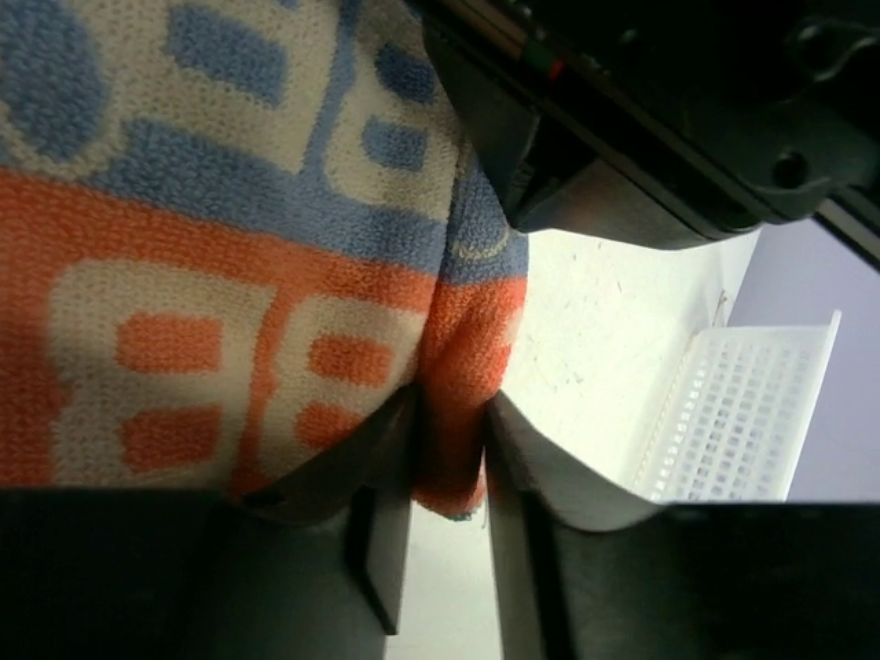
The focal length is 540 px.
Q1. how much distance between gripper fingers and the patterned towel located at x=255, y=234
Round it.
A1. It's 3 in.

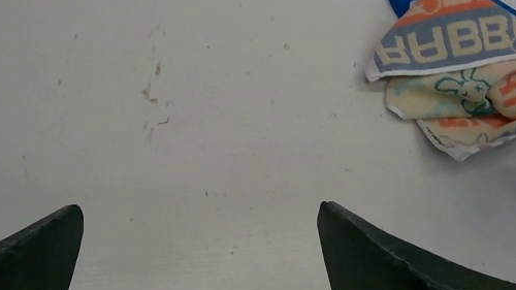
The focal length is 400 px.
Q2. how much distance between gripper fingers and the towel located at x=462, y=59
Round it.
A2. It's 17 in.

